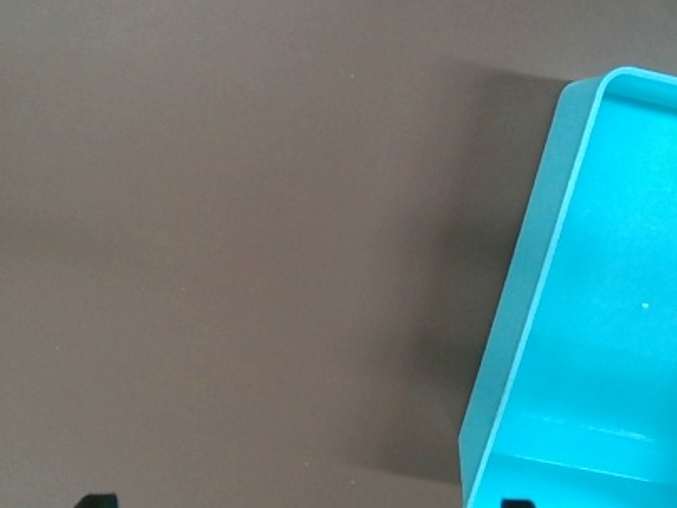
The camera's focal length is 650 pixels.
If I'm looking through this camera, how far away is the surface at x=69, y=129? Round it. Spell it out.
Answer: Forty-seven centimetres.
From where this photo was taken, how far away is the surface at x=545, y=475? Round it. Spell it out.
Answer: Fifty-two centimetres.
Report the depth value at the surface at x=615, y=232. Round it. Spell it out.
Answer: Forty-eight centimetres.
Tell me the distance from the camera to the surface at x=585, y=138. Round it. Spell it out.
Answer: Thirty-seven centimetres.
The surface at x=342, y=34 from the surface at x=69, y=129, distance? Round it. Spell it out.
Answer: Twenty-one centimetres.
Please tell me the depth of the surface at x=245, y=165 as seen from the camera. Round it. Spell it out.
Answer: Forty-eight centimetres.
